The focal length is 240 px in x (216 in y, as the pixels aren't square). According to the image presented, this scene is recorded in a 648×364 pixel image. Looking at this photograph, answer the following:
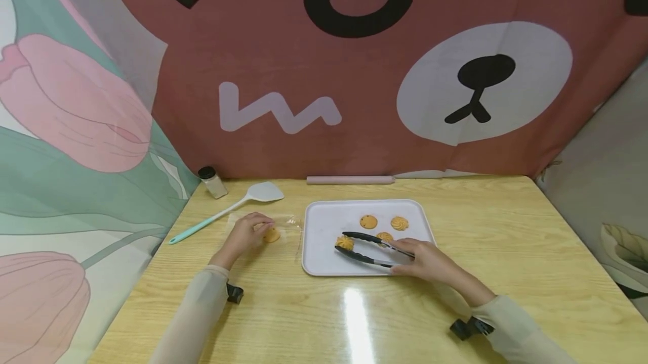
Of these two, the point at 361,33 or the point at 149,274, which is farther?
the point at 149,274

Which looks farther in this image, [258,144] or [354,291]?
[258,144]

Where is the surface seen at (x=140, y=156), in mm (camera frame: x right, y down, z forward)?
(-409, -64, 540)

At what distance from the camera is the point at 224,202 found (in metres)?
0.689

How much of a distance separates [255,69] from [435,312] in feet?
2.095

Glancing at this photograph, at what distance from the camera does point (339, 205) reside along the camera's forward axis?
0.646 meters

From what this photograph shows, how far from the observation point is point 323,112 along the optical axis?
1.818 ft

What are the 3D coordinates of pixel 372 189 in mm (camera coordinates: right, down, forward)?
(150, 22, 701)

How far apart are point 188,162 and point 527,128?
890mm

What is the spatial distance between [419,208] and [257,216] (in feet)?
1.340

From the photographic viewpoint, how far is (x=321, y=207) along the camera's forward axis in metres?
0.642

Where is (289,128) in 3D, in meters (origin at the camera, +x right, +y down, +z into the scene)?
(-0.080, -0.146, 0.590)

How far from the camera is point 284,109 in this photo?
0.556m

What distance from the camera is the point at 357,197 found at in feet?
2.246

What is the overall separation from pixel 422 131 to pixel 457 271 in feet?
1.206

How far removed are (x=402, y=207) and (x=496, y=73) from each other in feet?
1.234

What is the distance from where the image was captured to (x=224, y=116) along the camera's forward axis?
22.49 inches

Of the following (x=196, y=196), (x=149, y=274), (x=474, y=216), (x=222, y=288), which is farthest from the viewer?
(x=196, y=196)

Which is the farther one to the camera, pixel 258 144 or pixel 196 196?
pixel 196 196

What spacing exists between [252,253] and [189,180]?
0.336 metres

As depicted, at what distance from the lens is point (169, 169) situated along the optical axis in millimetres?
640

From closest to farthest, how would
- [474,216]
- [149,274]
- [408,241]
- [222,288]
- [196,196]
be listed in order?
[222,288], [408,241], [149,274], [474,216], [196,196]

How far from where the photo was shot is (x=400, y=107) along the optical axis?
0.557 m
